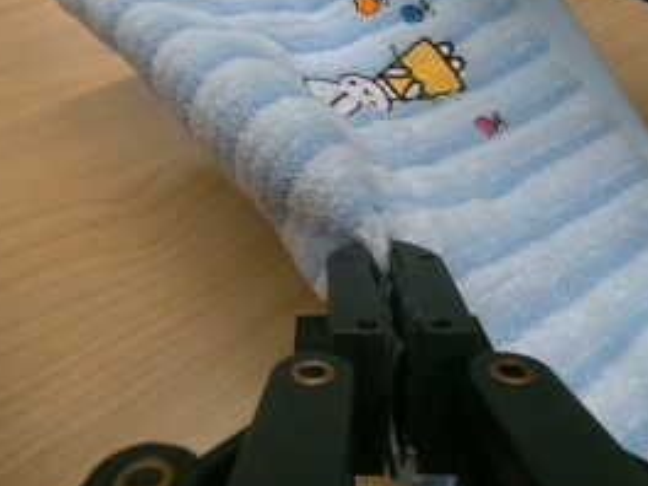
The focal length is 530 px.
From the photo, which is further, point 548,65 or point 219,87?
point 548,65

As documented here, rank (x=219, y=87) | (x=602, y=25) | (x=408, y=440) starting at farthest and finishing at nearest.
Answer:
(x=602, y=25), (x=219, y=87), (x=408, y=440)

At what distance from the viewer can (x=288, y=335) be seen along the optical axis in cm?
17.4

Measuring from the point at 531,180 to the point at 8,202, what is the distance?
7.56 inches

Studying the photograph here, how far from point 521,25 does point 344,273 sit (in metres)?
0.16

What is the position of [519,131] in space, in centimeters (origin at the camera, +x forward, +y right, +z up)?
(19.4, 7.1, 4.0)

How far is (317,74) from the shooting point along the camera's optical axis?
19.1 centimetres

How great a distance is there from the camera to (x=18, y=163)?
0.21m

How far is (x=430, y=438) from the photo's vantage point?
0.08 metres

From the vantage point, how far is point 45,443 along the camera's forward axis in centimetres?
14.8

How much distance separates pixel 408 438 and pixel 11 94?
0.788 feet

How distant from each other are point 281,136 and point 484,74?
105 millimetres

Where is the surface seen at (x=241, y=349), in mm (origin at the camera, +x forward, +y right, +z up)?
(170, -26, -34)

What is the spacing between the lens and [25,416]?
0.15 meters

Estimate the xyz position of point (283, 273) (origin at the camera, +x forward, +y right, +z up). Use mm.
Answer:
(190, -14, -11)

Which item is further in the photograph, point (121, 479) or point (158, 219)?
point (158, 219)

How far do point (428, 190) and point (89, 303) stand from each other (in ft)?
0.39

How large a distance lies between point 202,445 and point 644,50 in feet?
1.05

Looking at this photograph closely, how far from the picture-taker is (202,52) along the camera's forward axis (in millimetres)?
151

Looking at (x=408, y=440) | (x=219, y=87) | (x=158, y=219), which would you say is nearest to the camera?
(x=408, y=440)

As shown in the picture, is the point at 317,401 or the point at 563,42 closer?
the point at 317,401

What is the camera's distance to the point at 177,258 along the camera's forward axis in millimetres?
190

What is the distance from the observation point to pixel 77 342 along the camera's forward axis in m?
0.17
